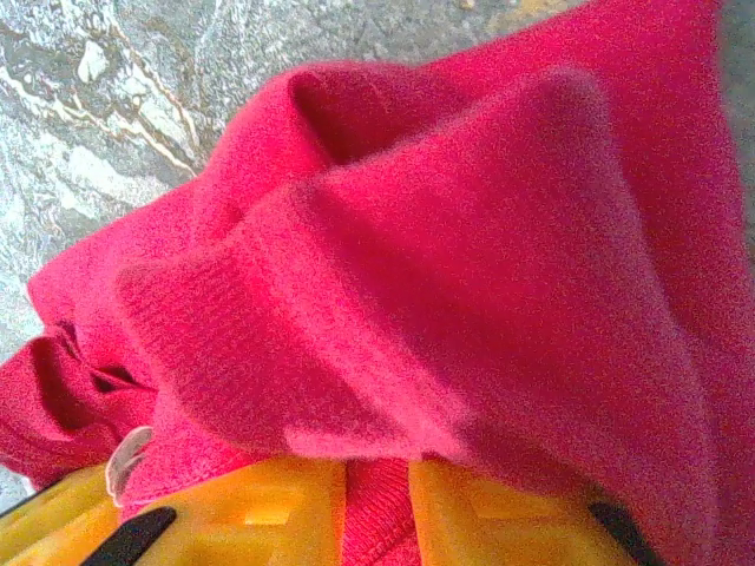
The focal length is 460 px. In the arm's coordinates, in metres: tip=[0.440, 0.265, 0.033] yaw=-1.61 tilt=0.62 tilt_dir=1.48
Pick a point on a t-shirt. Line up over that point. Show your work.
T-shirt: at (448, 271)
Going straight down, the gripper lands at: (384, 457)
Error right in the picture ≈ 0.016 m
Error up in the picture ≈ 0.047 m
Picture right, in the arm's axes = (cos(yaw), sin(yaw)) = (cos(-1.61), sin(-1.61)) = (-0.039, -0.999)
Picture up, in the arm's axes = (-sin(yaw), cos(yaw)) = (0.999, -0.039)
Move = error right × picture right + error up × picture up = 0.016 × (-0.039, -0.999) + 0.047 × (0.999, -0.039) = (0.046, -0.018) m
Target = tip + move = (0.440, 0.265) + (0.046, -0.018) = (0.486, 0.247) m
Length of the move = √(0.046² + (-0.018)²) = 0.049 m
Lined up already (within 0.02 m)? 0.049 ≥ 0.02, so no
